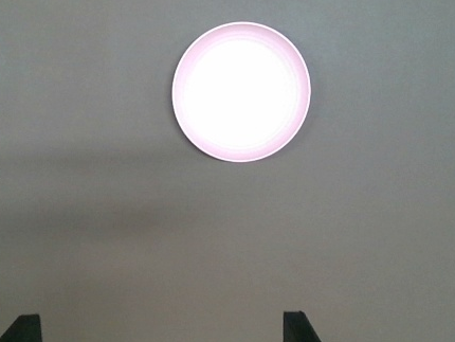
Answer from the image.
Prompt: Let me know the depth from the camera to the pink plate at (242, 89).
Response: 592 millimeters.

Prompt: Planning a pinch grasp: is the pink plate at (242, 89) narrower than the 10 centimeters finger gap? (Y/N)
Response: N.

